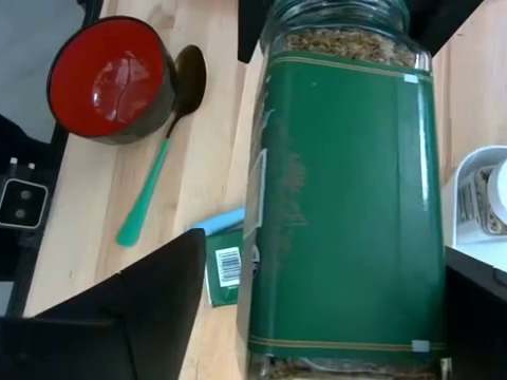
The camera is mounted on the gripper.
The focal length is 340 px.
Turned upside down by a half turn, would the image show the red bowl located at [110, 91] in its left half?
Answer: no
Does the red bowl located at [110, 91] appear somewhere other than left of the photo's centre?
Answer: no
